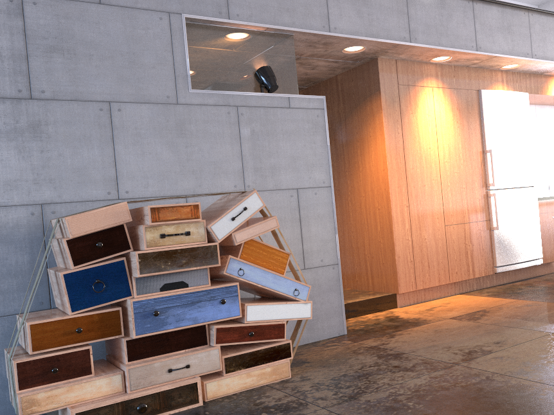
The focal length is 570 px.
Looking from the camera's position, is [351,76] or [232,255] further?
[351,76]

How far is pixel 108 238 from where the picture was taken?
3414 millimetres

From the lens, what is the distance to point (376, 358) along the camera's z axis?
4.11 m

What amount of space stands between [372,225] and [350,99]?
148cm

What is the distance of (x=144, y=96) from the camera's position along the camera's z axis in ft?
14.0

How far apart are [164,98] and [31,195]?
1.17 metres

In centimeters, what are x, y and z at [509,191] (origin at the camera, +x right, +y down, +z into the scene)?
(292, -20, 697)

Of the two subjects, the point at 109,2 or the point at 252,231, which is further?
the point at 109,2

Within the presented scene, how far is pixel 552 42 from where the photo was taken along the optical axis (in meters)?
6.90

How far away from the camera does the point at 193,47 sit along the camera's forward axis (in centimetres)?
461

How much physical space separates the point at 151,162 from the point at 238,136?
29.6 inches

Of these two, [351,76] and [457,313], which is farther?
[351,76]

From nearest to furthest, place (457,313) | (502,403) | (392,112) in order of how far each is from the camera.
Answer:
(502,403)
(457,313)
(392,112)

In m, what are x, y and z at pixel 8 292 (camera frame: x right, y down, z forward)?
(-1.71, 0.54, 3.75)

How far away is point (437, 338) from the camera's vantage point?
4537mm

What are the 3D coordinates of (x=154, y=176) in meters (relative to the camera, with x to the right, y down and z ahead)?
(-0.90, -0.22, 4.28)

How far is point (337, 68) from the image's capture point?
642 centimetres

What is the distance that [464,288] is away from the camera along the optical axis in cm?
663

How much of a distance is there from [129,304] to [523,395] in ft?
7.55

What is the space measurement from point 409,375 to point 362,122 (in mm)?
3437

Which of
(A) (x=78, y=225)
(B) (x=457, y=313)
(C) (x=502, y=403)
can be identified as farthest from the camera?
(B) (x=457, y=313)

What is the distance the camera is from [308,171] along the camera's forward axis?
195 inches

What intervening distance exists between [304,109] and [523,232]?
3760mm
